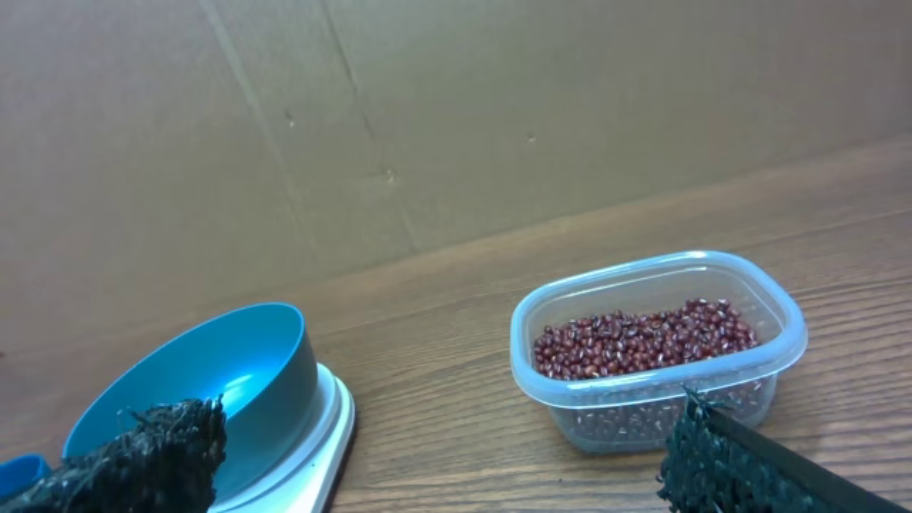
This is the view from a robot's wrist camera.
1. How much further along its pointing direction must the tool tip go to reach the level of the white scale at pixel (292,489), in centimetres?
Something like 14.5 cm.
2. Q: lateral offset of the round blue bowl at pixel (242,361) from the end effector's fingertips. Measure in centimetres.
Estimate: 18.6 cm to the left.
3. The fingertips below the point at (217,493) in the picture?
No.
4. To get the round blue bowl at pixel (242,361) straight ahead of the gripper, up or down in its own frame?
It's down.
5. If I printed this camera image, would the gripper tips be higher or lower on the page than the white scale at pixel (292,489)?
The gripper tips are higher in the camera image.
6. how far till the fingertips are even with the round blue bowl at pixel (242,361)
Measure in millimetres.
256 mm from the fingertips.
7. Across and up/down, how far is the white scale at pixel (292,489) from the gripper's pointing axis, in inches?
Move 4.3 in to the left and 8.0 in down.
